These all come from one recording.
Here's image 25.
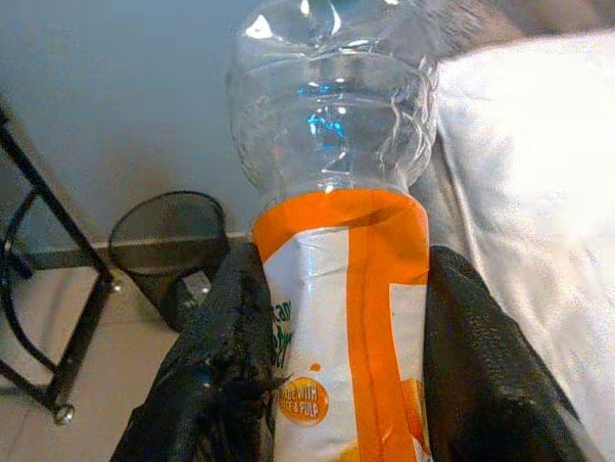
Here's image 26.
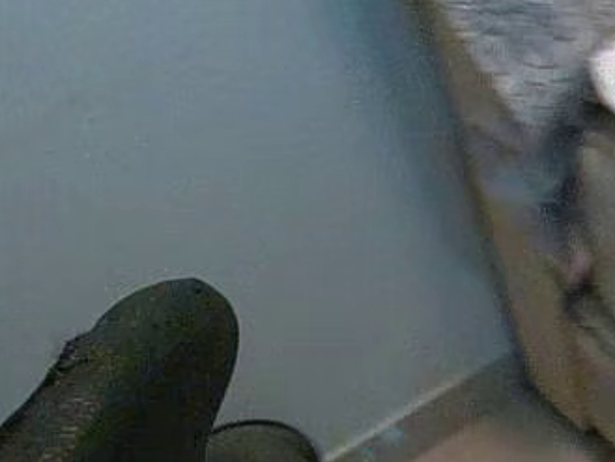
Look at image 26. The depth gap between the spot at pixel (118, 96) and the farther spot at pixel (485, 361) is 194 millimetres.
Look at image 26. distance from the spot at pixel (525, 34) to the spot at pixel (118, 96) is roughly 384 millimetres
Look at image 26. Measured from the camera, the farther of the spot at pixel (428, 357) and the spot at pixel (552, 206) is the spot at pixel (428, 357).
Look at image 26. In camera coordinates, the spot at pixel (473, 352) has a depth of 937 millimetres.
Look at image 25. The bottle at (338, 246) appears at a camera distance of 73 millimetres.
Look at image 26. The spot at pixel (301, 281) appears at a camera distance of 856 millimetres.
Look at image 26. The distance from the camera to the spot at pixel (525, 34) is 600 millimetres.
